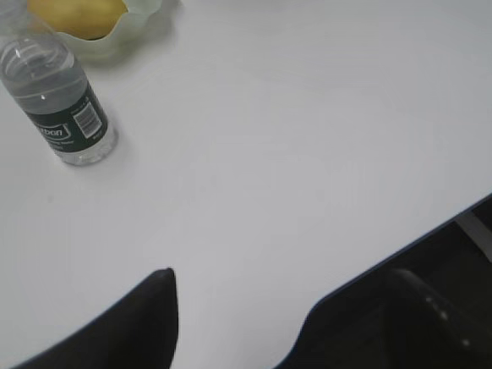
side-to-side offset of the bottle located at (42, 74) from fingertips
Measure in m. Should be 0.177 m to the left.
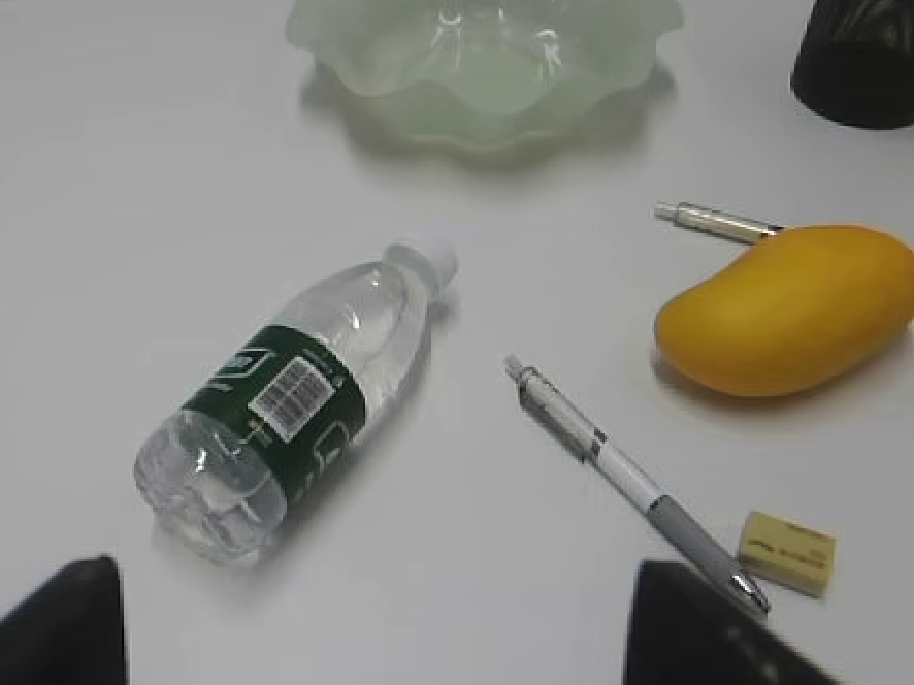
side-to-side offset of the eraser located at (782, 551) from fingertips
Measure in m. Should be 0.158 m to the right.
